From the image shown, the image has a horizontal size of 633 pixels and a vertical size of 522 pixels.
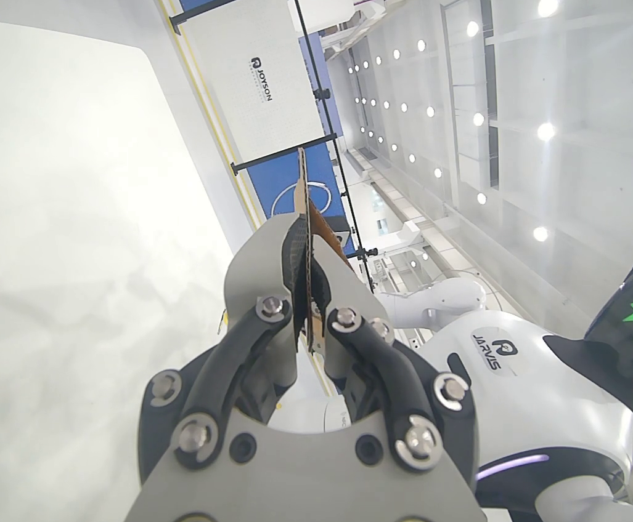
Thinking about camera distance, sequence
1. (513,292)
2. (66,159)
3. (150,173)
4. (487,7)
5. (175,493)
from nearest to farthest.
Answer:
1. (175,493)
2. (66,159)
3. (150,173)
4. (487,7)
5. (513,292)

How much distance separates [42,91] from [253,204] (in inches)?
121.08

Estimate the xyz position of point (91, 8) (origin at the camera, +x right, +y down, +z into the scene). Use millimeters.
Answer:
(-1181, -1322, 1319)

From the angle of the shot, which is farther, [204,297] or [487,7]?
[487,7]

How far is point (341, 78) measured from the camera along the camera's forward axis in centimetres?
726.7

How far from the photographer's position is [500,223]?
5.392 metres

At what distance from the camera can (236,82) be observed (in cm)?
268.7

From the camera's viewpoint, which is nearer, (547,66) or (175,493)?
(175,493)

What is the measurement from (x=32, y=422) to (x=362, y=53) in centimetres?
877.2

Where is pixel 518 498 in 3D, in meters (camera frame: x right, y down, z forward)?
(0.277, 0.327, 0.401)

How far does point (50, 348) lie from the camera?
0.918ft

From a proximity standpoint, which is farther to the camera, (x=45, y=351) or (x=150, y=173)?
(x=150, y=173)

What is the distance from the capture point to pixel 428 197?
277.39 inches

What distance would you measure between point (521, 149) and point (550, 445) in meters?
5.454

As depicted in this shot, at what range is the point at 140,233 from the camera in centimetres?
46.7

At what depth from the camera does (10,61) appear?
0.279m

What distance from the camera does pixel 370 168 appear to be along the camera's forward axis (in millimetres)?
8062

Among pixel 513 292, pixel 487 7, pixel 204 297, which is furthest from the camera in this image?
pixel 513 292

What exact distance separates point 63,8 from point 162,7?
151.9 centimetres

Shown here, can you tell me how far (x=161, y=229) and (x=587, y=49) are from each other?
4.962 metres

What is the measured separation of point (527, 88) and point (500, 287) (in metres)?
3.414

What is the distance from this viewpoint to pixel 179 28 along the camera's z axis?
2.433 m

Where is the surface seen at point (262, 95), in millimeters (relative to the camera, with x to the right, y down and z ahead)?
(-531, -1625, 2746)
